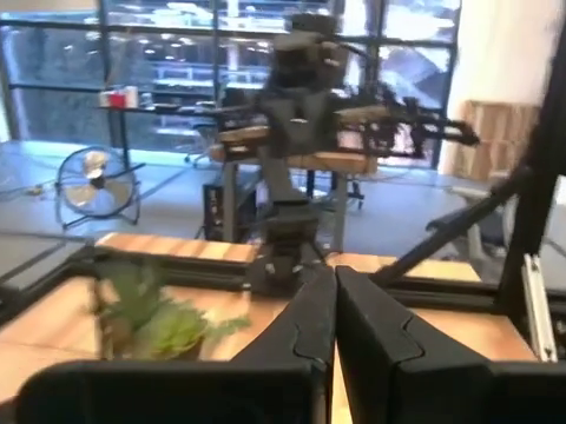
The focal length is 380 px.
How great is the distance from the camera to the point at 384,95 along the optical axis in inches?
15.42

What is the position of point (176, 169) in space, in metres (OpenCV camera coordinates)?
(-1.197, -0.485, 4.385)

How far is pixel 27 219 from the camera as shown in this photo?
312.5 centimetres

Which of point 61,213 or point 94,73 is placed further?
point 94,73

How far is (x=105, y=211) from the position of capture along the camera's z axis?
3.00 metres

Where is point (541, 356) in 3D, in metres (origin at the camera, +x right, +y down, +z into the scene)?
(0.345, 0.193, 0.484)

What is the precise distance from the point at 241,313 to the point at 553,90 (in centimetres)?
52.9

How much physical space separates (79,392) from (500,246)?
2302 millimetres

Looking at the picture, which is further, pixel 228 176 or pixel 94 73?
pixel 94 73

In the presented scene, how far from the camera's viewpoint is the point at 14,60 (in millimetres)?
4444

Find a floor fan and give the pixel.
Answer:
[99,189]

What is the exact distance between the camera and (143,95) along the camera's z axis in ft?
13.41

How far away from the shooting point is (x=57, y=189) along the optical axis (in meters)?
2.92

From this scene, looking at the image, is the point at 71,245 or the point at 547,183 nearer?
the point at 547,183

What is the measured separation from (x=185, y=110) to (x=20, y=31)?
2.13 m

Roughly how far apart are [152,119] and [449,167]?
3407mm

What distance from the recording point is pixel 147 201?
3.40 metres

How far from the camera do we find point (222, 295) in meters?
0.62
